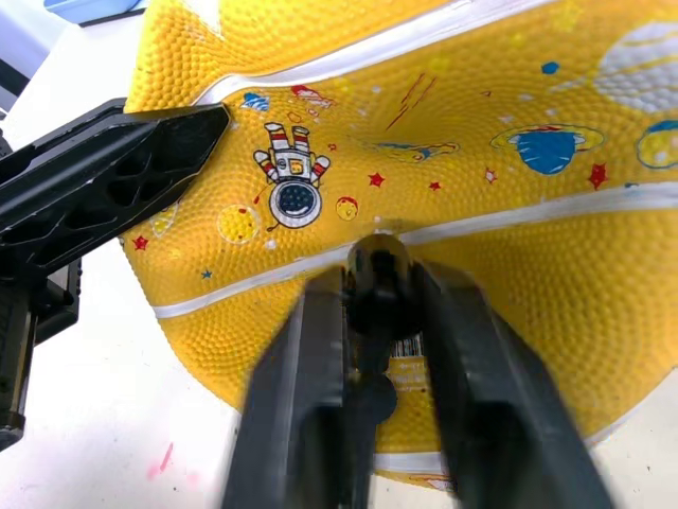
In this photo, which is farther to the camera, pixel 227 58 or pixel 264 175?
pixel 264 175

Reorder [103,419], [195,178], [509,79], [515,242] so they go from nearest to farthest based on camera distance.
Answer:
[509,79], [515,242], [195,178], [103,419]

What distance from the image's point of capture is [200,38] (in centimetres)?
10.2

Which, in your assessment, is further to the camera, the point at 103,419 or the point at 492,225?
the point at 103,419

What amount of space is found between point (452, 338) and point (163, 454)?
22.8 centimetres

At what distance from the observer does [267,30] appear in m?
0.089

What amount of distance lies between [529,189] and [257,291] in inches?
3.44

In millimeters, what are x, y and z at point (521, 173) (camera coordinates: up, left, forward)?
(18, -42, 95)

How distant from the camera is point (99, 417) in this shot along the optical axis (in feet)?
0.875

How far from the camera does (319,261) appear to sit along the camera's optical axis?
0.136 m

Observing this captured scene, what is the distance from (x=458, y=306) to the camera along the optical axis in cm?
8.0

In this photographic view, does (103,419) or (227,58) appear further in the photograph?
(103,419)

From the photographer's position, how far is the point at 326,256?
136 millimetres

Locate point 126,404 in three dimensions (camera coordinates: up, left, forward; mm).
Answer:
(-97, 135, 262)

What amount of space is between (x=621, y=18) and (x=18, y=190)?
0.438ft

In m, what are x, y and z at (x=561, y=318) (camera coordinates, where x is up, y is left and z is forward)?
(-0.015, -0.049, 0.090)

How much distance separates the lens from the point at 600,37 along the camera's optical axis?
0.067 metres

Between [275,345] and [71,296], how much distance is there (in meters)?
0.098

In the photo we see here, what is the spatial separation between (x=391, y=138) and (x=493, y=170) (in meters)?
0.026

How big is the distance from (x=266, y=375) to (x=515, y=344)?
4.3 centimetres

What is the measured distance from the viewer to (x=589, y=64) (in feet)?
0.230

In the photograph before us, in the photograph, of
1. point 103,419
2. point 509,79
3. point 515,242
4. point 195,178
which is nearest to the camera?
point 509,79

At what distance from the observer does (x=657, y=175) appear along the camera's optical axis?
0.075 m
